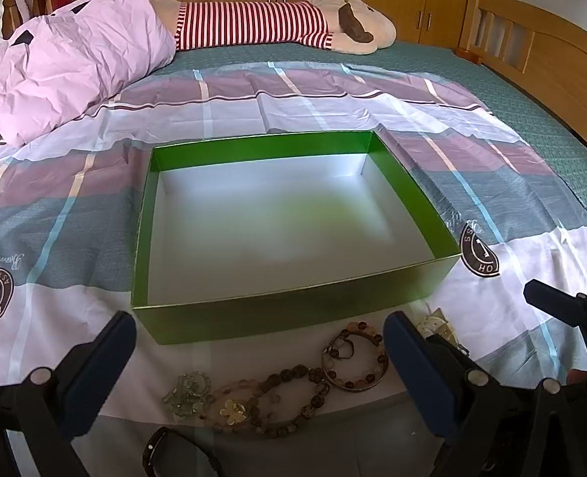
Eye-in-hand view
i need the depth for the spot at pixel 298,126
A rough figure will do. 50 centimetres
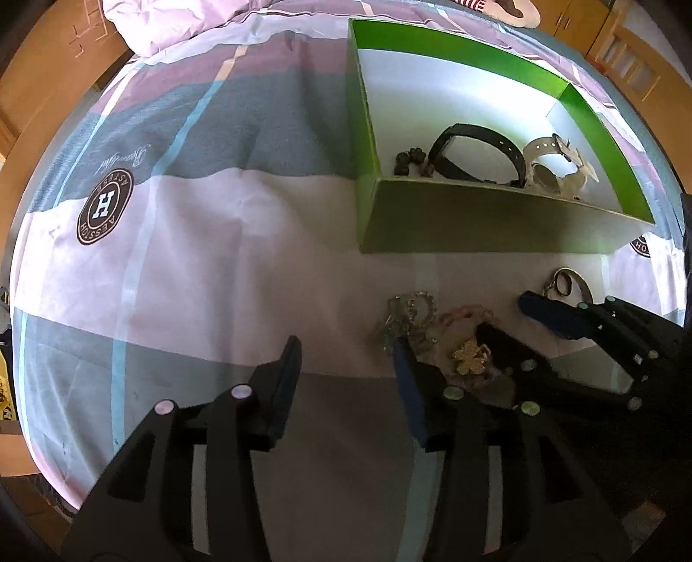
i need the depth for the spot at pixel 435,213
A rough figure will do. 12 centimetres
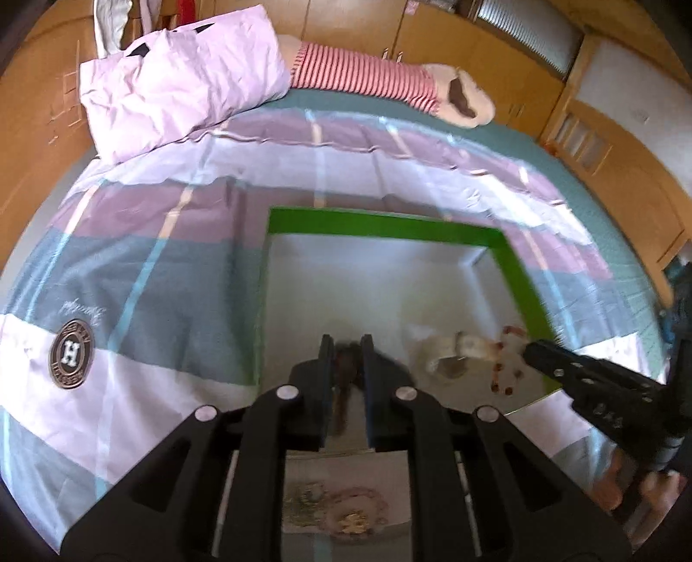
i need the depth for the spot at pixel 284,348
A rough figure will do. 23 centimetres
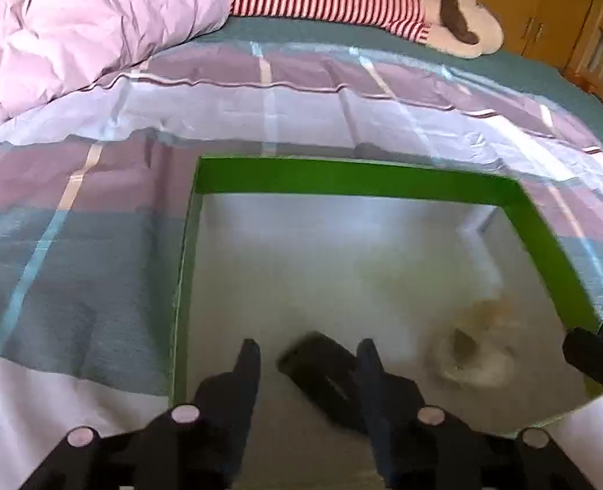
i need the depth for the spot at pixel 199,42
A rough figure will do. 57 centimetres
